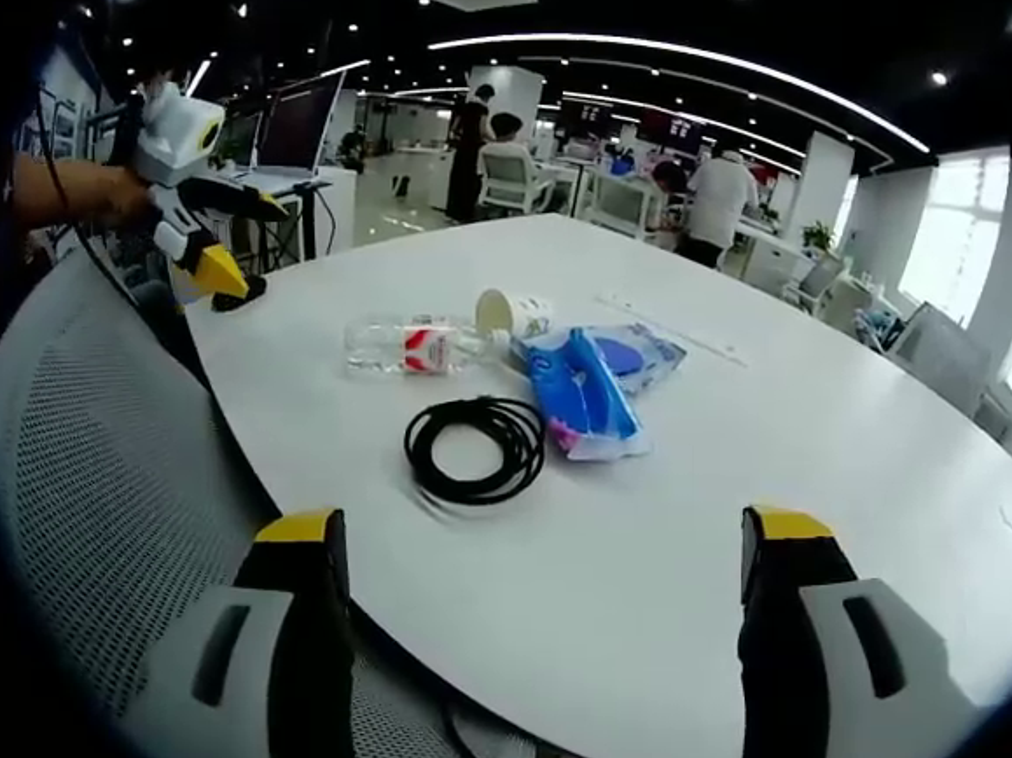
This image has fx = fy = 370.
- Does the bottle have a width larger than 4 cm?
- yes
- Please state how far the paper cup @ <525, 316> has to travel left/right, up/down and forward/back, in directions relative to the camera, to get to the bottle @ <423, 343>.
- 9.9 cm left; 3.2 cm down; 6.8 cm back
